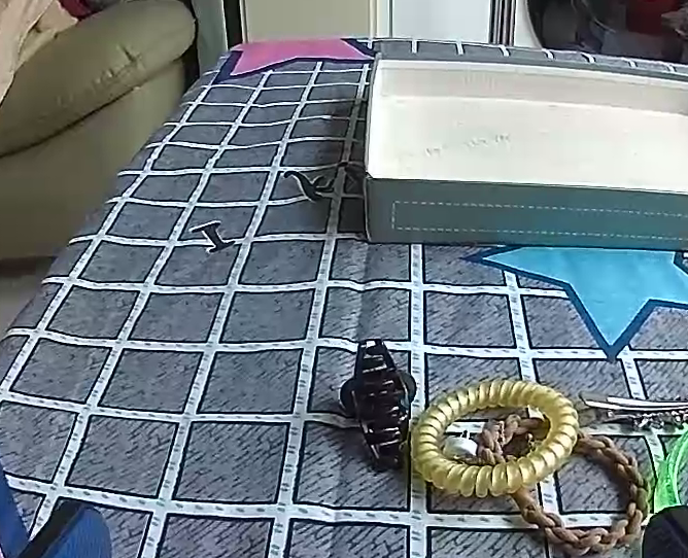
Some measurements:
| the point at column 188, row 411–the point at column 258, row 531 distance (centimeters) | 6.3 |
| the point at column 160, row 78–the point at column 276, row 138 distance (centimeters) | 74.1 |
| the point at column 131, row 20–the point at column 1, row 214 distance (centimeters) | 41.9 |
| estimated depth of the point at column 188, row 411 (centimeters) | 23.2 |
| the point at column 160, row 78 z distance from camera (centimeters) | 105.6 |
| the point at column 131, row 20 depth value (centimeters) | 101.8 |
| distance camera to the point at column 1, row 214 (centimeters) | 104.4 |
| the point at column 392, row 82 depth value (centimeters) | 46.6 |
